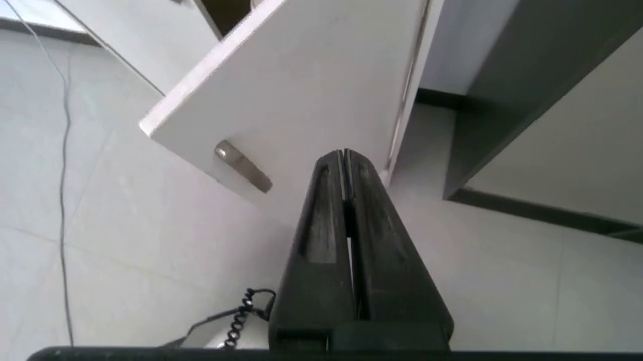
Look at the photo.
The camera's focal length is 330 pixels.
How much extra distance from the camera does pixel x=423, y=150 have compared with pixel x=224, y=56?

77.8 centimetres.

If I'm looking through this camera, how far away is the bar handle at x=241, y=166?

33.3 centimetres.

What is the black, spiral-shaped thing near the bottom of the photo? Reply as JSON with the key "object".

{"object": "coiled cable"}

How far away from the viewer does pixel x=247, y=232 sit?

105.1 centimetres.

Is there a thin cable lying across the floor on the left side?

Yes, a thin grey cable runs along the floor on the left.

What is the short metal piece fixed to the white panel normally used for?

It is a handle, used for pulling the furniture open or pushing it closed.

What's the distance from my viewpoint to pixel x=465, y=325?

90.1 centimetres.

